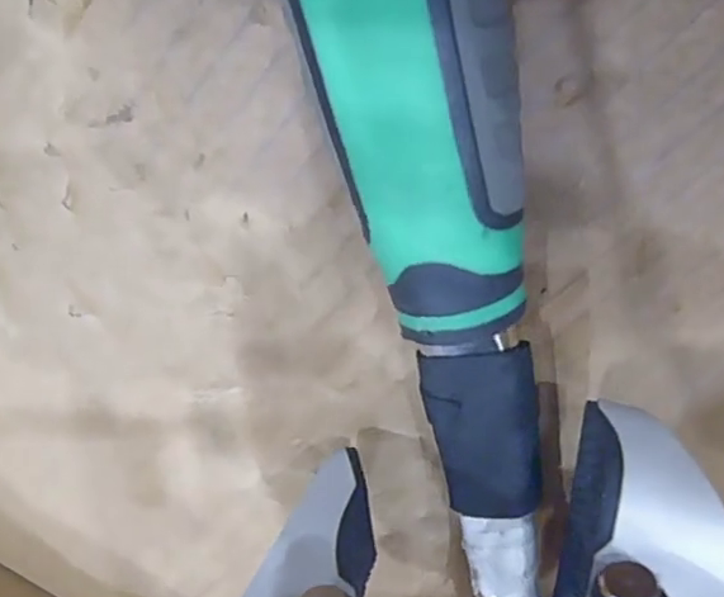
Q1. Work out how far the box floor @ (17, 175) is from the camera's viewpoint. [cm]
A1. 14.9 centimeters, roughly.

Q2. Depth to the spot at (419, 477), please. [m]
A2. 0.155 meters from the camera.

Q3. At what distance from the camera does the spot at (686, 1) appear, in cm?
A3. It's roughly 10.2 centimeters from the lens.

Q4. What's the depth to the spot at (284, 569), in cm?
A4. Looks like 9.4 centimeters.

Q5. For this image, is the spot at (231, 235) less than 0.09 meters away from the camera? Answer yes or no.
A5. no

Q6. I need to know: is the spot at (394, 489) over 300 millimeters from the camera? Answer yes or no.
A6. no

